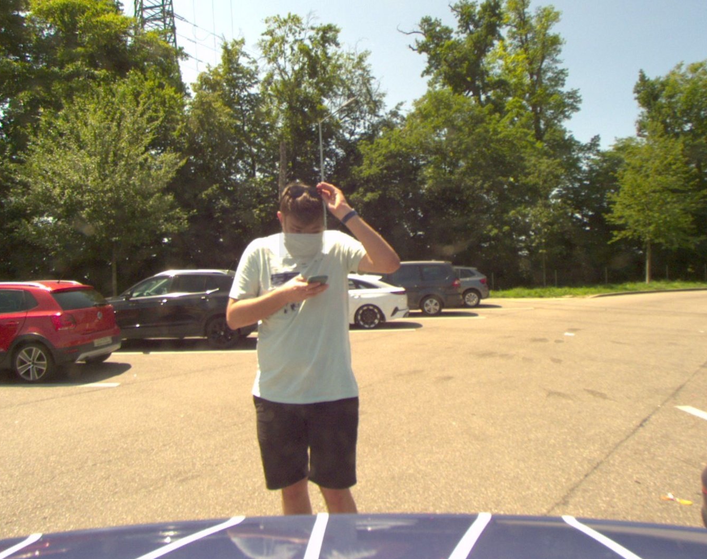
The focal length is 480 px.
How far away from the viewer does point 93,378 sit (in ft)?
24.9

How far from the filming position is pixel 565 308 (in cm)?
1720

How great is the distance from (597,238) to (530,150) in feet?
30.4

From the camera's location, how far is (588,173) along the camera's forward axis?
3849 centimetres

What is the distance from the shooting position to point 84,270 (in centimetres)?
2079

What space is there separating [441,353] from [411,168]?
23.4 metres

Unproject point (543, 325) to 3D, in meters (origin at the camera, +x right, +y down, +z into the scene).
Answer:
(4.96, 1.21, 13.01)

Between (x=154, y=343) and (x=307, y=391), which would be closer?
(x=307, y=391)

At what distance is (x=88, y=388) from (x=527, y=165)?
2767cm

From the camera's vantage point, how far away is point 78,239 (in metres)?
15.8

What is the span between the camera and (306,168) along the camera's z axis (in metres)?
30.6

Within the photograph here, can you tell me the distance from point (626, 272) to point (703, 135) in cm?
1569

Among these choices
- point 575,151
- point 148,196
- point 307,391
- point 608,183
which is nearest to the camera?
point 307,391

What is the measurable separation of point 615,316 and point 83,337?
46.2 ft

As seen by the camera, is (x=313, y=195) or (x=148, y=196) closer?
(x=148, y=196)

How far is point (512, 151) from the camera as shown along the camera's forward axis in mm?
32399

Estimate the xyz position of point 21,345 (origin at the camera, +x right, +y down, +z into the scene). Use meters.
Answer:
(-4.71, 0.93, 6.50)

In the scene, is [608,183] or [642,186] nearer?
[642,186]

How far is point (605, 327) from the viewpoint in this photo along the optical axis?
41.1ft

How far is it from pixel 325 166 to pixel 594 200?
19.2m

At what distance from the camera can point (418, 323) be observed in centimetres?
1392

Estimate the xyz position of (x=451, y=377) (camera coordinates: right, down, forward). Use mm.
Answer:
(1433, 1450, 7252)

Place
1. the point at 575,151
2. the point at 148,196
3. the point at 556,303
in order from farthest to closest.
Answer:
the point at 575,151, the point at 556,303, the point at 148,196
